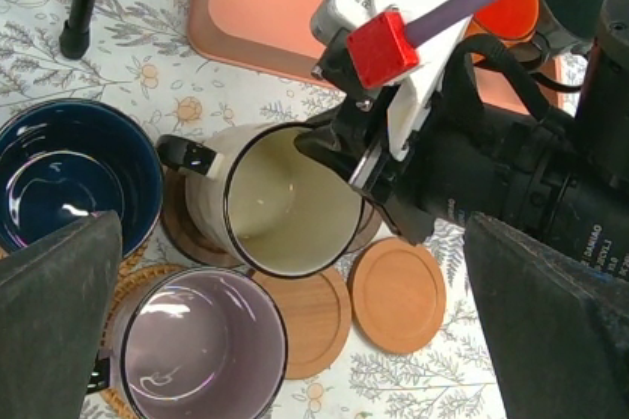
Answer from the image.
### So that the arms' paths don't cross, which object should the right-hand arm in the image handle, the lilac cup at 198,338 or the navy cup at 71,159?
The lilac cup

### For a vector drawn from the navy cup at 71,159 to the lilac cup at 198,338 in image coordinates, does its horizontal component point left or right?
Right

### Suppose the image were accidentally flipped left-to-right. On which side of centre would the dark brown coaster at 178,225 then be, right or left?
Right

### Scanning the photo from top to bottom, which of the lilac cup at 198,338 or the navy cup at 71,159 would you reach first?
The navy cup

